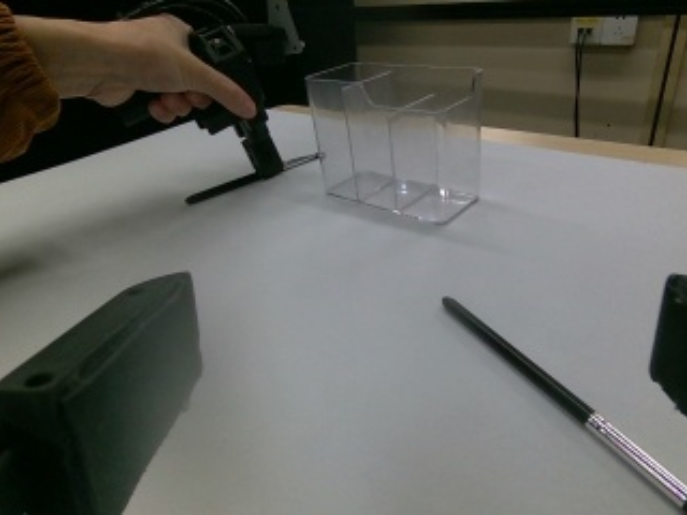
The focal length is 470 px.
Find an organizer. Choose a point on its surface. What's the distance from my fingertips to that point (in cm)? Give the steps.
Where the fingertips would meet: at (418, 283), depth ≈ 11.2 cm
Organizer: at (396, 112), depth ≈ 32.1 cm
Ahead = object depth − fingertip depth = 32.1 − 11.2 = 20.9 cm
Right of the fingertips ≈ 0.1 cm
Down from the fingertips ≈ -10.6 cm
Distance = √(ahead² + right² + down²) = √(20.9² + 0.1² + (-10.6)²) = 23.4 cm
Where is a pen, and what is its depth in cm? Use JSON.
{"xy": [649, 471], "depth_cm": 17.3}
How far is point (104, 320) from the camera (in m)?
0.067
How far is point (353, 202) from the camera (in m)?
0.396
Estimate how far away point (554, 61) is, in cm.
141.8
